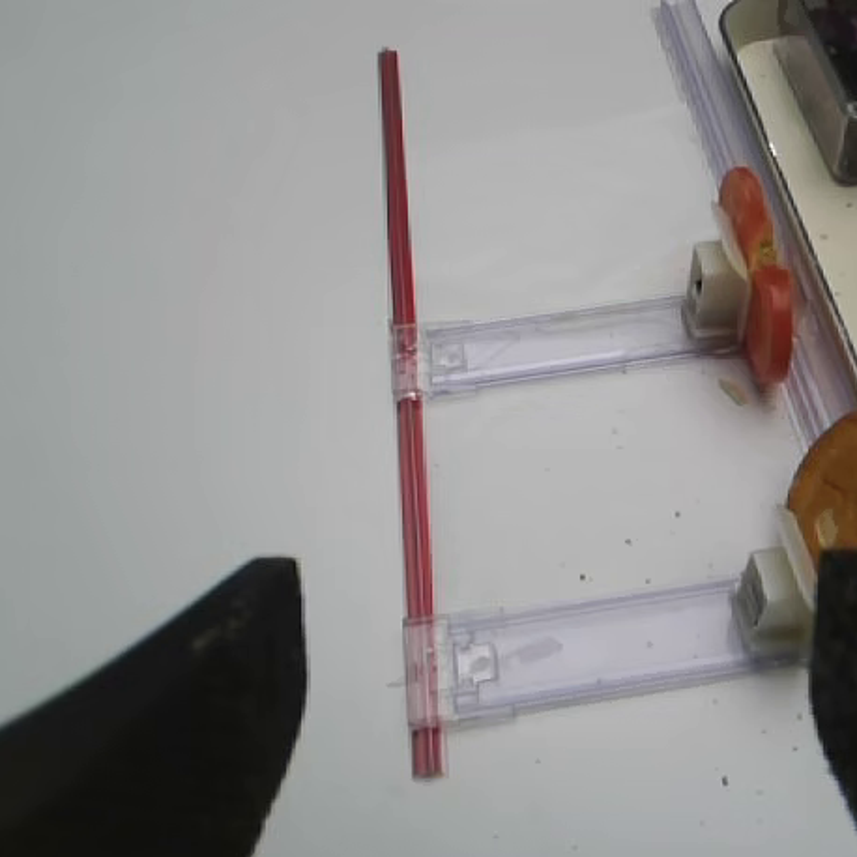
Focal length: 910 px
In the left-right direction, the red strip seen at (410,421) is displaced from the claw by 5.8 centimetres left.
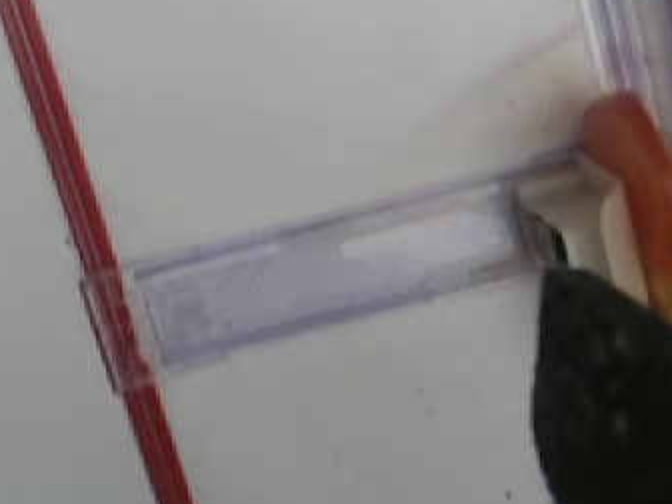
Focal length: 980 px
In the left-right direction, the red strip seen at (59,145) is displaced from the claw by 5.7 centimetres left.
